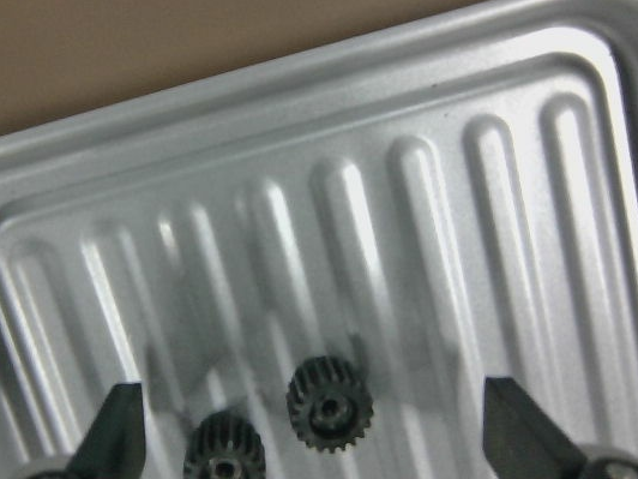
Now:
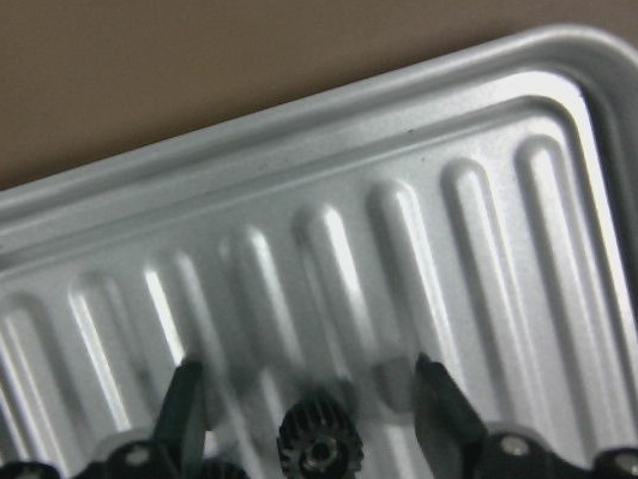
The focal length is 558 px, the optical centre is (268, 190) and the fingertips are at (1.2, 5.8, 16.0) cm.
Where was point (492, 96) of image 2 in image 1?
[520, 51]
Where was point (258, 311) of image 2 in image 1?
[271, 265]
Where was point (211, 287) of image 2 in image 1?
[225, 239]
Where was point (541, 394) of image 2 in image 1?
[554, 358]
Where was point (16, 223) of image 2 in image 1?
[28, 168]
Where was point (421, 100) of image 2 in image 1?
[446, 53]
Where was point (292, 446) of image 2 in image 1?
[302, 400]
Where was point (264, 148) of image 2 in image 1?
[284, 98]
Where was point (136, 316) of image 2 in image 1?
[148, 266]
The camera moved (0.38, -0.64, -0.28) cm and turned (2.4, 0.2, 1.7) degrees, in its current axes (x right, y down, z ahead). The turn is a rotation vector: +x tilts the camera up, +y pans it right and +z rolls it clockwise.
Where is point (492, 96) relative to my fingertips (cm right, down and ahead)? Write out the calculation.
In image 1: (520, 51)
Lens distortion: small
Corrected for the turn = (520, 51) rotated by (-2.4, -0.2, -1.7) degrees = (511, 69)
Shift in y = 69 - 96 = -27 px
Pixels from centre = 69 - 190 = -121 px
Depth = (focal length * move down - pixels from centre * move ahead) / shift = (558 * (-0.64) - (-121) * (-0.28)) / (-27) = (-357.12 - 33.88) / (-27) = -391 / (-27) = 14.5 cm
Right of the camera = (x - centre x) * depth / focal length = (492 - 268) * 14.5 / 558 = 5.8 cm
Down from the camera = (y - centre y) * depth / focal length = (96 - 190) * 14.5 / 558 = -2.4 cm
Offset = (right, down, depth) - fingertips = (5.8, -2.4, 14.5) - (1.2, 5.8, 16.0) = (4.6, -8.2, -1.5) cm
If I closed now, would that point be between the fingertips? no
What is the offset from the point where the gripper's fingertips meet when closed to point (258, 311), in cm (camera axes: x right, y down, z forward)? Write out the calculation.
In image 1: (271, 265)
Lens distortion: small
Corrected for the turn = (271, 265) rotated by (-2.4, -0.2, -1.7) degrees = (272, 289)
Shift in y = 289 - 311 = -22 px
Pixels from centre = 289 - 190 = 99 px
Depth = (focal length * move down - pixels from centre * move ahead) / shift = (558 * (-0.64) - 99 * (-0.28)) / (-22) = (-357.12 - (-27.72)) / (-22) = -329.4 / (-22) = 15.0 cm
Right of the camera = (x - centre x) * depth / focal length = (258 - 268) * 15.0 / 558 = -0.3 cm
Down from the camera = (y - centre y) * depth / focal length = (311 - 190) * 15.0 / 558 = 3.3 cm
Offset = (right, down, depth) - fingertips = (-0.3, 3.3, 15.0) - (1.2, 5.8, 16.0) = (-1.5, -2.5, -1.0) cm
If I closed now, would that point be between the fingertips? no
